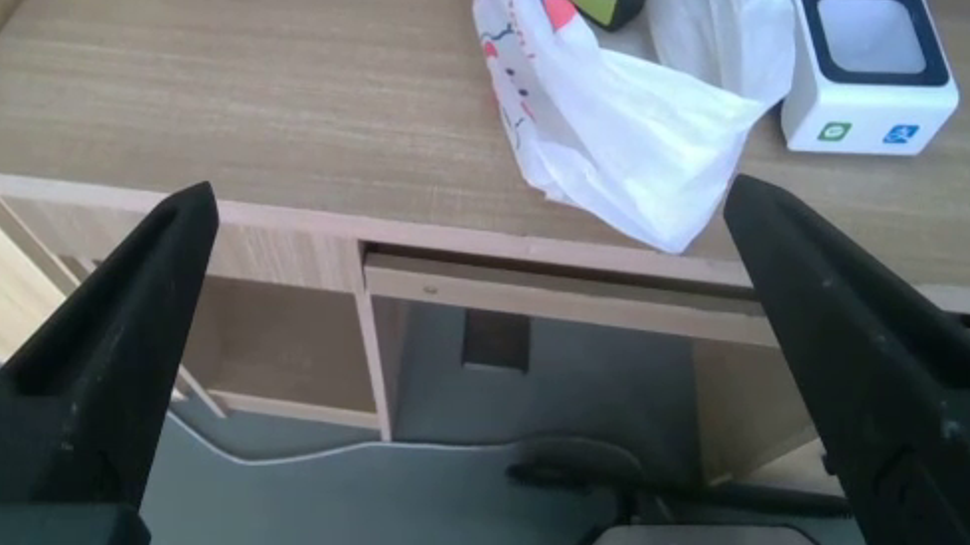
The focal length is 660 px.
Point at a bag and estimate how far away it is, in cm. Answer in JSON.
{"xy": [627, 122], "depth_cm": 35.5}
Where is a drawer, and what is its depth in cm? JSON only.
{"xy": [299, 259], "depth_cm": 52.7}
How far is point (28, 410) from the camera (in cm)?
7.8
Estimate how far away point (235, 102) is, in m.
0.487
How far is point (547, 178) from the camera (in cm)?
41.4
